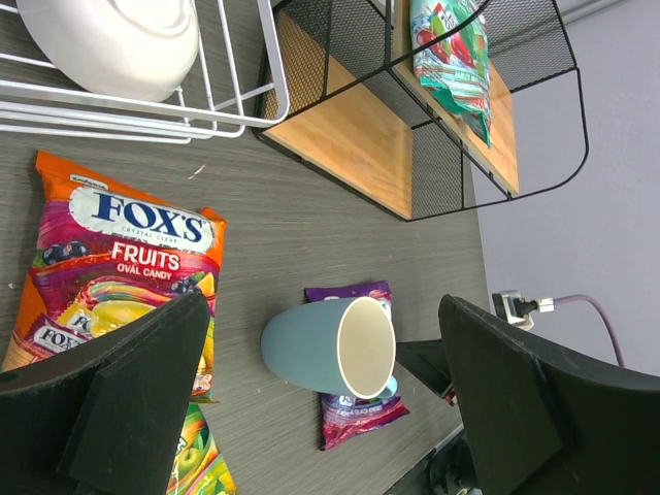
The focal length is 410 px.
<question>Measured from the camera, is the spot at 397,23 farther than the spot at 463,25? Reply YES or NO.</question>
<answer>YES</answer>
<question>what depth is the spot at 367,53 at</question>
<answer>About 19.3 inches</answer>
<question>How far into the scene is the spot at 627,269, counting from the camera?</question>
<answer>About 28.4 inches</answer>
